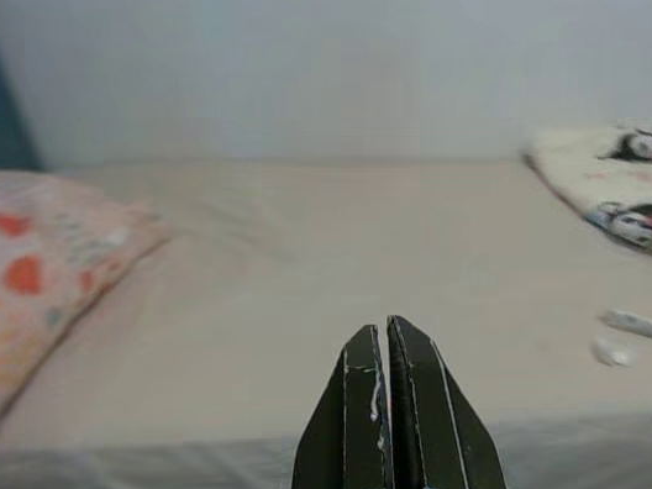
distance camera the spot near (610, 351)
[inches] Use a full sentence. Judging by eye, the spot near (610, 351) is 25.7 inches from the camera.
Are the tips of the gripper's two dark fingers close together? Yes, they are.
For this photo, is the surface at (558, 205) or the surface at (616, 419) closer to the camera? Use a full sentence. Between the surface at (616, 419) and the surface at (558, 205), the nearer to the camera turns out to be the surface at (616, 419).
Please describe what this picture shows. A dark two-fingered gripper extends over a pale, bed-like surface against a light wall, with a pink-and-orange patterned cloth item on the left, a cream patterned cloth item on the upper right, and two small whitish objects on the right.
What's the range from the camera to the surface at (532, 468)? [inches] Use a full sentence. Relative to the camera, the surface at (532, 468) sits at a depth of 22.2 inches.
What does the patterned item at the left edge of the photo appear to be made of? Fabric
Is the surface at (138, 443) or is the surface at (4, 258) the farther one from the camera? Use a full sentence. Of the surface at (138, 443) and the surface at (4, 258), the more remote from the camera is the surface at (4, 258).
